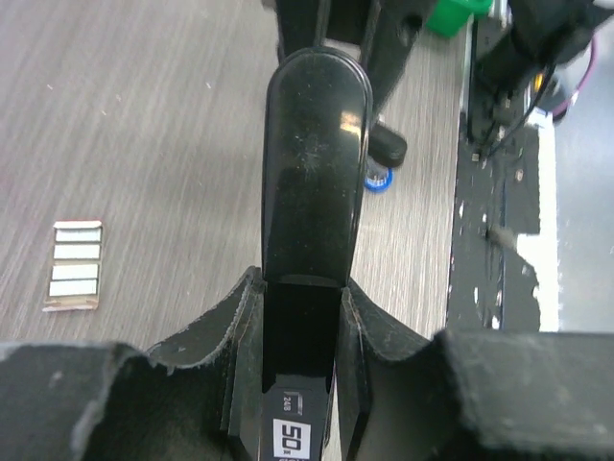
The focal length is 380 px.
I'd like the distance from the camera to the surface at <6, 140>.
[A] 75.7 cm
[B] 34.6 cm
B
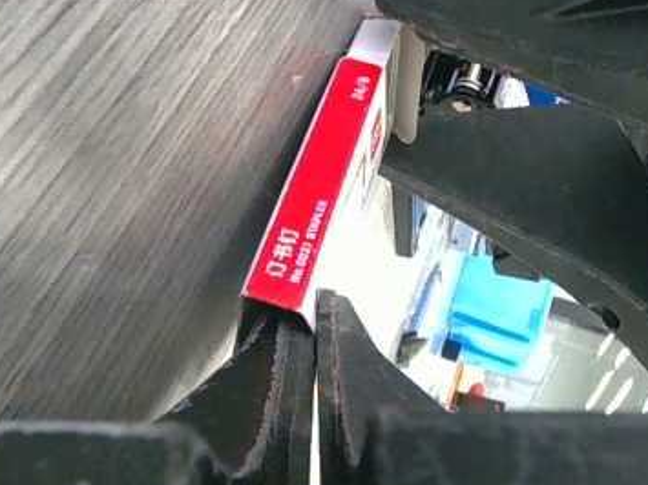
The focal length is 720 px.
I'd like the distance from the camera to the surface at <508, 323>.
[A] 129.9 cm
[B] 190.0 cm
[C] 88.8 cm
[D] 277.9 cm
C
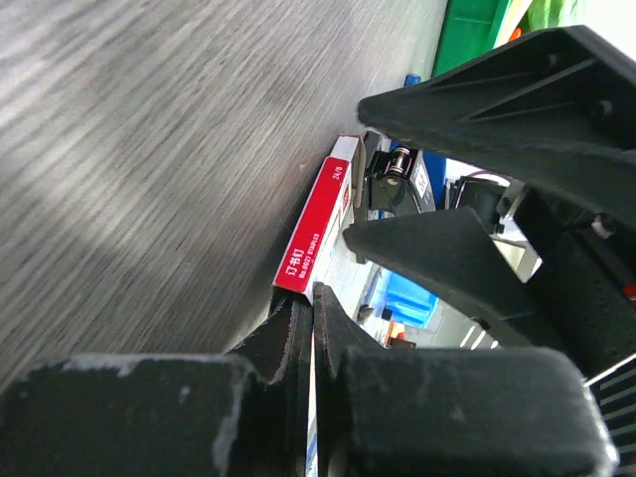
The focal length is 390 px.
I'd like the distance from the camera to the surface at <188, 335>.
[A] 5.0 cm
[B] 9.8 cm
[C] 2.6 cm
B
